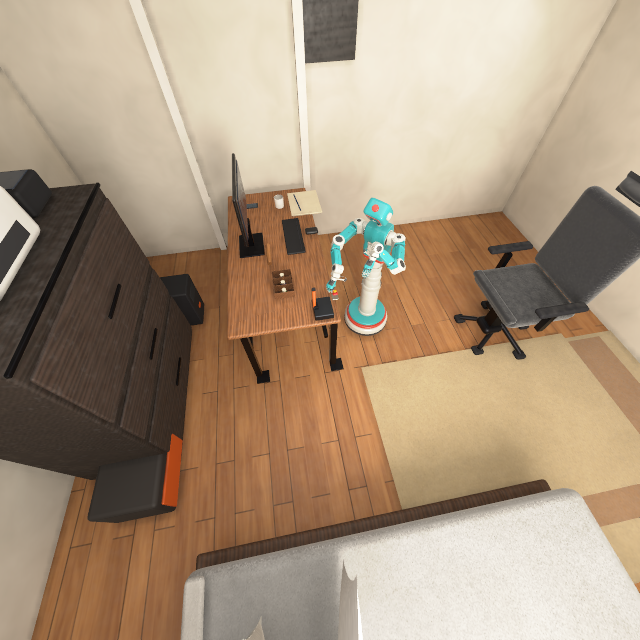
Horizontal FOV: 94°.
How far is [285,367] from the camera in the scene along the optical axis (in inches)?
103.17

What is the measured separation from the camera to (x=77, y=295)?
134.9 centimetres

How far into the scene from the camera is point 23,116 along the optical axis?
85.82 inches

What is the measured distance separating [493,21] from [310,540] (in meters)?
3.903

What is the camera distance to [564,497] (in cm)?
158.1

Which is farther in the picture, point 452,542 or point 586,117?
point 586,117

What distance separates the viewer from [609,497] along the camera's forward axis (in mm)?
2002

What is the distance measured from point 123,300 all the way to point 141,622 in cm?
183.7

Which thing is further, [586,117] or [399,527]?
[586,117]

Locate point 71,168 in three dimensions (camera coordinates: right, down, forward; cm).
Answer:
(-217.6, -132.6, 261.4)

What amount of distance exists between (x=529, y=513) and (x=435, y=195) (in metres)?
3.162

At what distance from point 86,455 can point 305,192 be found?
8.530ft

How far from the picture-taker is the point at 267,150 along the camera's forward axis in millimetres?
2780

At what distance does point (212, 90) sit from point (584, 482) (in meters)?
3.968

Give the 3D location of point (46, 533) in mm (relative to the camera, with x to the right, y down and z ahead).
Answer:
(-1700, 1327, 1855)

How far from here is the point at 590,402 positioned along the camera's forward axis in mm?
2375

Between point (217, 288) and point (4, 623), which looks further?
point (217, 288)

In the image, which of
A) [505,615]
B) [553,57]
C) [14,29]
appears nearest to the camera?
[505,615]

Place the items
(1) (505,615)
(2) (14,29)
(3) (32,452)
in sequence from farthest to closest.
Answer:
1. (2) (14,29)
2. (3) (32,452)
3. (1) (505,615)

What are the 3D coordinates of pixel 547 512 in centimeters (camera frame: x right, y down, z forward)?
(117.3, 99.2, 153.9)

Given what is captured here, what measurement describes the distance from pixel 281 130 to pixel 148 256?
2.076 metres

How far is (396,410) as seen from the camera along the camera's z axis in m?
2.362

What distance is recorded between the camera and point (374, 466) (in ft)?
7.052
